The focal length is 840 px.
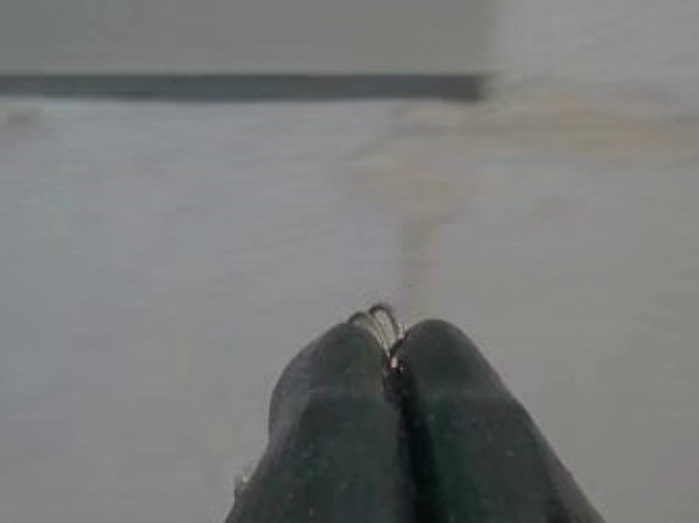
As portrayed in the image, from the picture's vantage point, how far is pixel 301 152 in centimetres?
36.7

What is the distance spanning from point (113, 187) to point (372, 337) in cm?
29.7

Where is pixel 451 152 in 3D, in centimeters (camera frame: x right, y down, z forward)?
(4.3, -4.7, 36.9)

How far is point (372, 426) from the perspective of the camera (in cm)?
7.1

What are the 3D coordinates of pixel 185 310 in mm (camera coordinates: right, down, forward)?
(-77, 23, 391)

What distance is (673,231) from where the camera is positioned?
383 millimetres

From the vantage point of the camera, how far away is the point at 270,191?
14.68 inches

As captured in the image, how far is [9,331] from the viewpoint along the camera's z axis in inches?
15.49

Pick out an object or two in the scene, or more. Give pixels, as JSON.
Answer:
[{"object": "key ring", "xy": [376, 318]}]

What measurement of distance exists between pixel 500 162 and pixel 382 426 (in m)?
0.311

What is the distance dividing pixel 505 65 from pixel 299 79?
8.5 centimetres

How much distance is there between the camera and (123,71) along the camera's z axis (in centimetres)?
35.3

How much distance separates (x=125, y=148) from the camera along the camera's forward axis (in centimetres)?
36.4

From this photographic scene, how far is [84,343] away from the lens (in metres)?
0.396

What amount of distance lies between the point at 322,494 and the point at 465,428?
1.5 cm
